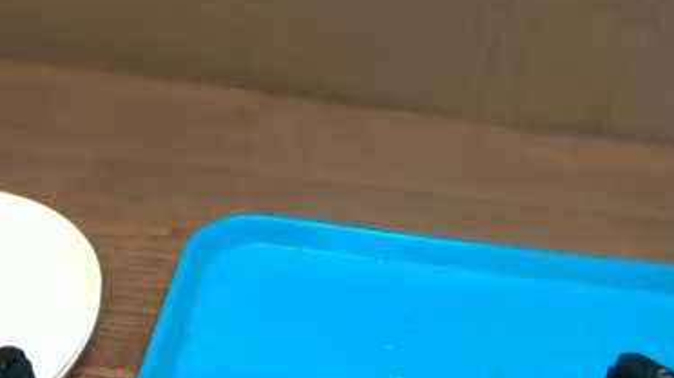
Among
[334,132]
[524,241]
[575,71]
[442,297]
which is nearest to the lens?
[442,297]

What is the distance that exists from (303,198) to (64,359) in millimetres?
209

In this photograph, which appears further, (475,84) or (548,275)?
(475,84)

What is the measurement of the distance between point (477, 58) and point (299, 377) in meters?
0.421

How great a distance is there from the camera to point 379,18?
0.586 meters

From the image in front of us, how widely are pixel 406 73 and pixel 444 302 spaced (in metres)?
0.320

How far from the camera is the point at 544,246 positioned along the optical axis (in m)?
0.430

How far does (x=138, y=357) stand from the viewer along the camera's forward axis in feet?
0.965

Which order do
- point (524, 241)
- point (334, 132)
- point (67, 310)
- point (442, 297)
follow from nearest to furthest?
point (67, 310)
point (442, 297)
point (524, 241)
point (334, 132)

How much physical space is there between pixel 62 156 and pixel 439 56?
14.71 inches

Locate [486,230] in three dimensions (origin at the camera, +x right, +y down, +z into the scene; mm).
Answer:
(109, 30, 436)

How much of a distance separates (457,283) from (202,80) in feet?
1.218

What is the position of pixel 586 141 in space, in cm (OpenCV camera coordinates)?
(25.3, -4.8, 60.3)

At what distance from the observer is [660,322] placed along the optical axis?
376 millimetres

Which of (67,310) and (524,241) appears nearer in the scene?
(67,310)

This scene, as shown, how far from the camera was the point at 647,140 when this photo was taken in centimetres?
66.4

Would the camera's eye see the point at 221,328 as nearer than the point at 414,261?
Yes

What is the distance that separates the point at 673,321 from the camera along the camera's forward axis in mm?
380

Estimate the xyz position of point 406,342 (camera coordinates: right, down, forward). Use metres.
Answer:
(0.038, 0.084, 0.327)

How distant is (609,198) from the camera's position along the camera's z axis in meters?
0.509

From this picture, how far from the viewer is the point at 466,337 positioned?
1.107ft

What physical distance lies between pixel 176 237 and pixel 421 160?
0.761 ft

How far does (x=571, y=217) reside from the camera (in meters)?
0.470
